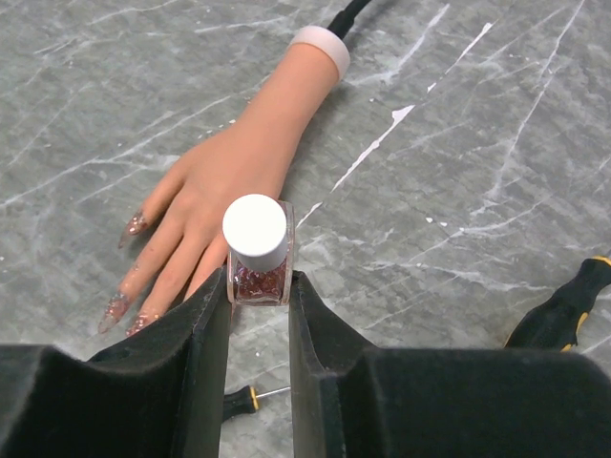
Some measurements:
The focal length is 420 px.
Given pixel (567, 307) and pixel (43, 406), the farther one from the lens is pixel (567, 307).
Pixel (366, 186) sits 32.1 cm from the camera.
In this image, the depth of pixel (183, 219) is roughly 28.2 cm.
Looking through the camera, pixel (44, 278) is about 29.6 cm away.
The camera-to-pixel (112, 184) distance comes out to 32.0 cm.
